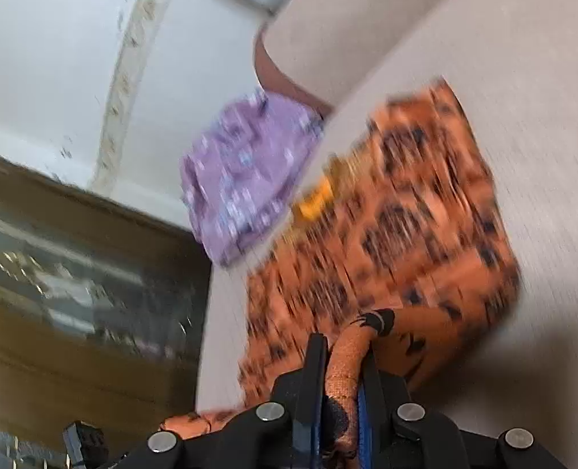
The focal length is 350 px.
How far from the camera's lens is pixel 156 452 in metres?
0.063

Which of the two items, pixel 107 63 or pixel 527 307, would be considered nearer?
pixel 527 307

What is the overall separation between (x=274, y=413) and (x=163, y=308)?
1379mm

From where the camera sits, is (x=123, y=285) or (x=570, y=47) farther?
(x=123, y=285)

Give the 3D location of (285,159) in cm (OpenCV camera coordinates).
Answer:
(-1.0, -16.1, 75.0)

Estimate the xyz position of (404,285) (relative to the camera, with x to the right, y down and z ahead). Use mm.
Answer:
(104, 46, 305)

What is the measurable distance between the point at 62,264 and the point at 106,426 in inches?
24.60

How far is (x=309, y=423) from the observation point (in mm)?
73

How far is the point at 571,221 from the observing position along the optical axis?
195 millimetres

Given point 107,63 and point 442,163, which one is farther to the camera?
point 107,63

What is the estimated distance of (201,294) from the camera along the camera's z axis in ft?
4.745

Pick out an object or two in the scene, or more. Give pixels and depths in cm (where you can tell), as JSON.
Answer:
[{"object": "crumpled purple flowered garment", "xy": [242, 178], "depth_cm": 80.5}, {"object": "wooden glass-fronted cabinet", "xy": [2, 281]}]

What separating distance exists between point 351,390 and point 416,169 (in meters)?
0.297

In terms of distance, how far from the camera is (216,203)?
0.989 m

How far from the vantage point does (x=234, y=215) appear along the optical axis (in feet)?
2.625

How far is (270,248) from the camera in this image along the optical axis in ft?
2.303

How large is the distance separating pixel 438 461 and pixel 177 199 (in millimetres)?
1580

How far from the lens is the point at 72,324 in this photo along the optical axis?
1.106m
